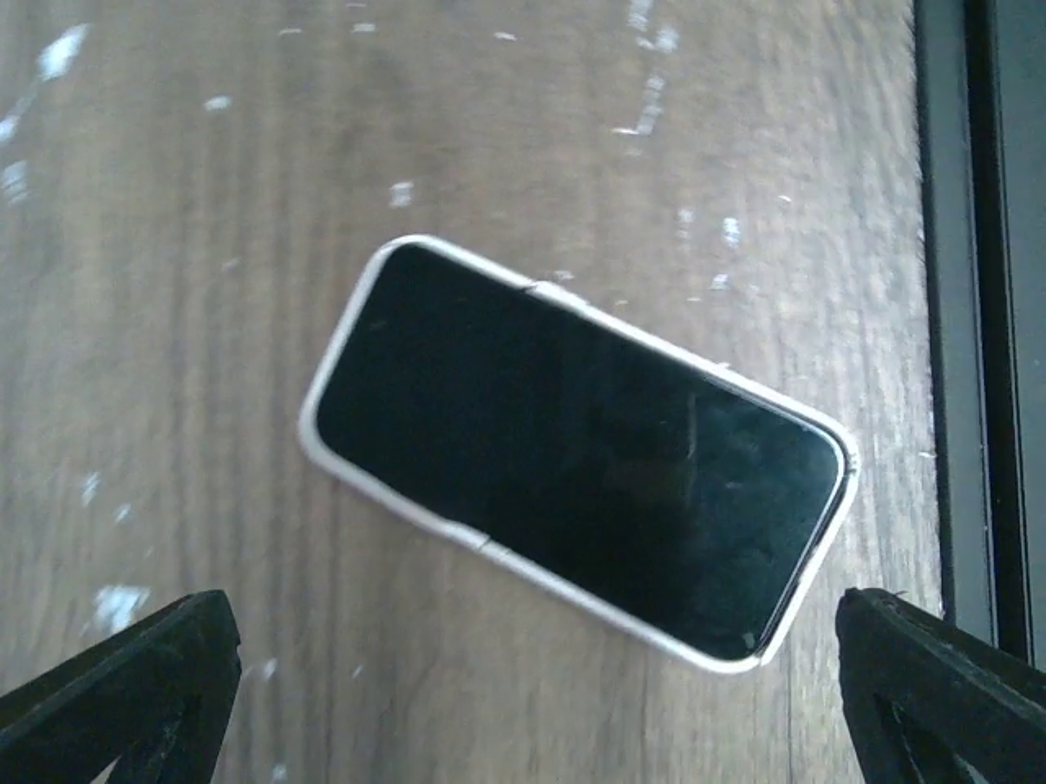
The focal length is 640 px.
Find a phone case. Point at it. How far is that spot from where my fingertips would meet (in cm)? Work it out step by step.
Where the fingertips would meet: pixel (533, 630), depth ≈ 9.5 cm
Phone case: pixel (549, 293), depth ≈ 18.7 cm
Forward = object depth − fingertip depth = 18.7 − 9.5 = 9.2 cm
Right of the fingertips ≈ 0.5 cm
Down from the fingertips ≈ -6.5 cm
Distance = √(forward² + right² + down²) = √(9.2² + 0.5² + (-6.5)²) = 11.3 cm
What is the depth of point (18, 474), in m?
0.225
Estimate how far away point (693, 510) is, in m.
0.179
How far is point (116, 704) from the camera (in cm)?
6.8
